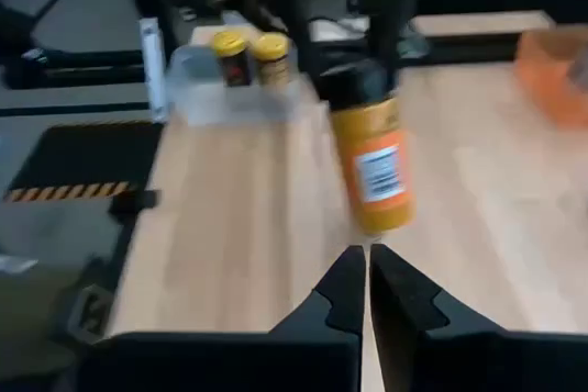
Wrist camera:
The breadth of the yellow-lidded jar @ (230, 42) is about 3.9 cm.
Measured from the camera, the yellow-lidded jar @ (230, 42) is 46.9 cm away.
